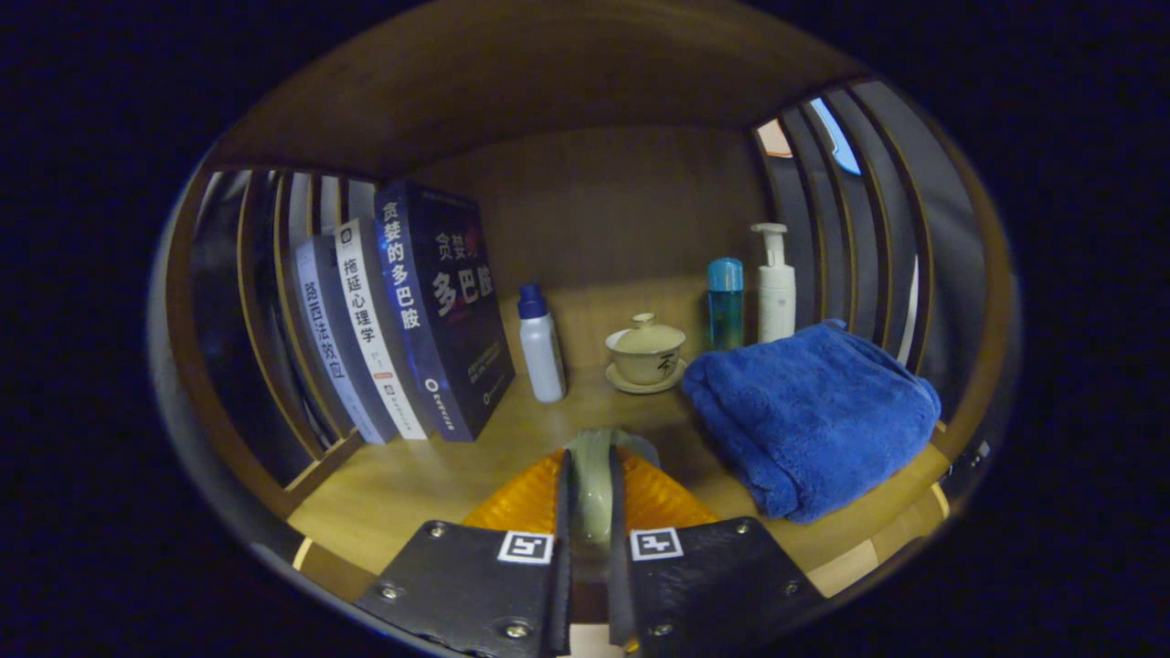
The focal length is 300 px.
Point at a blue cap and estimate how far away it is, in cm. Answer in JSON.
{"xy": [725, 270], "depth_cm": 26.6}
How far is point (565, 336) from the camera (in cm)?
38.2
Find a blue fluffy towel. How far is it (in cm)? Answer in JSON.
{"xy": [818, 412], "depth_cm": 13.7}
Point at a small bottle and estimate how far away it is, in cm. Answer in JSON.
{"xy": [537, 330], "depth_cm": 28.0}
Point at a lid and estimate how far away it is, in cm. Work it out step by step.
Location: (652, 336)
Opposite edges: (624, 333), (683, 333)
Apparent size = 683 - 624 = 59 px
Real size: about 5.9 cm
Distance = focal length * real size / apparent size = 300 * 5.9 / 59 = 30.0 cm
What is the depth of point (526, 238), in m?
0.34
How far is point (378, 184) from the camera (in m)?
0.29
